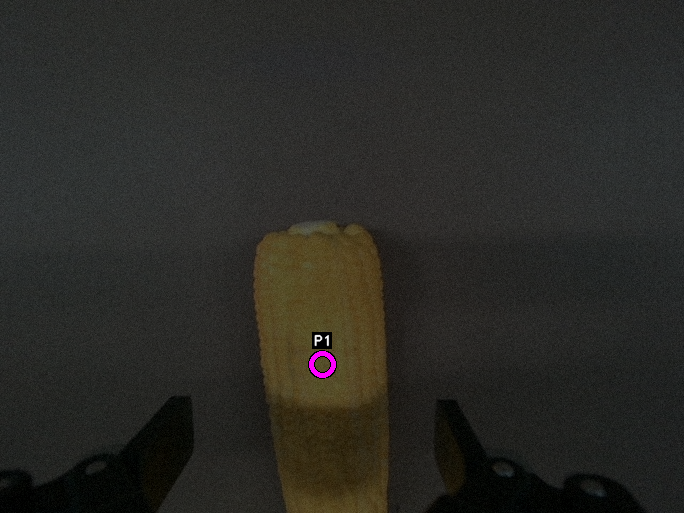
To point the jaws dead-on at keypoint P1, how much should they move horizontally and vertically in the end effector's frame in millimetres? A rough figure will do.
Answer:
3 to the right; 22 up
